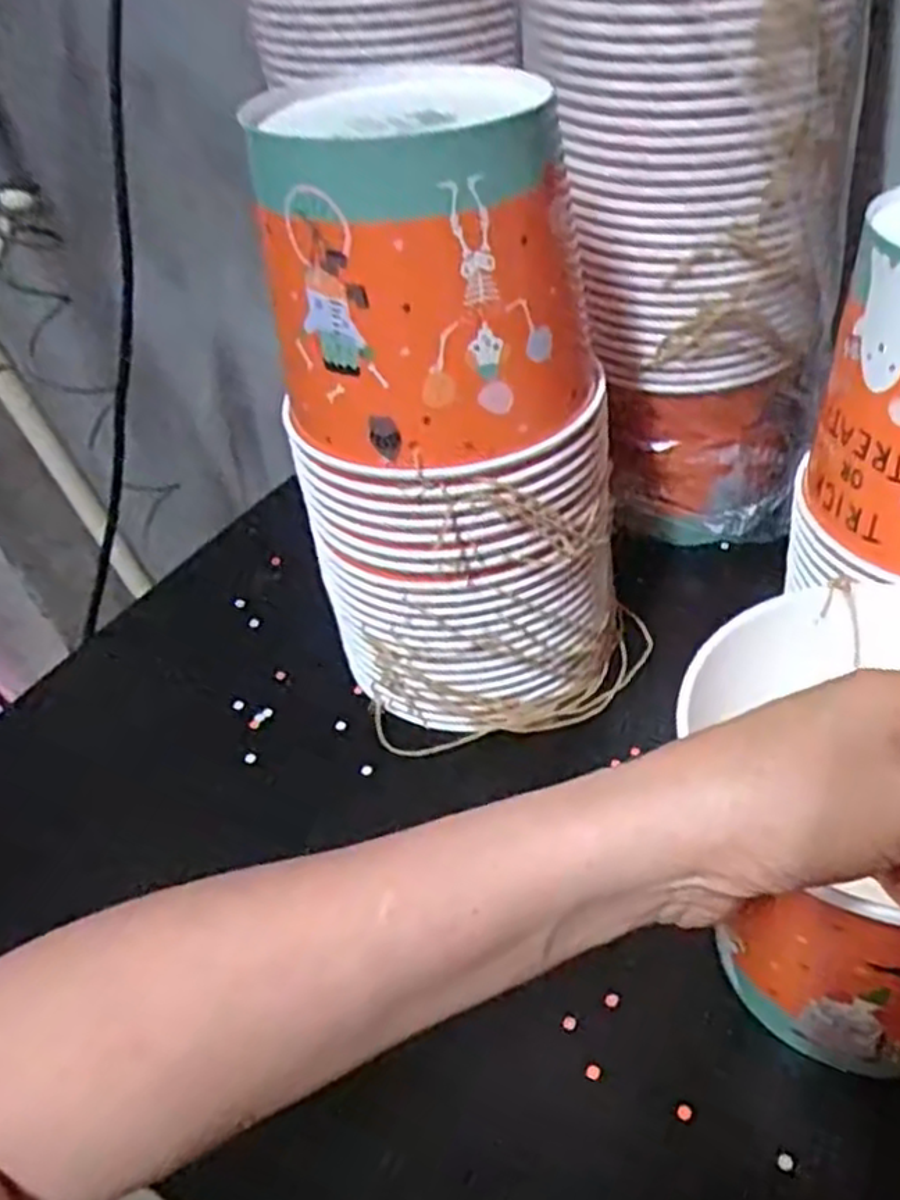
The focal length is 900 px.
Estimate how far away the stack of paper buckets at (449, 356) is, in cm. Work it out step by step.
Endpoints: (394, 67), (495, 729)
Actual size: about 34.5 cm
Apparent size = sqrt((495 - 394)^2 + (729 - 67)^2) = 670 px
Depth = focal length * actual size / apparent size = 900 * 34.5 / 670 = 46.3 cm
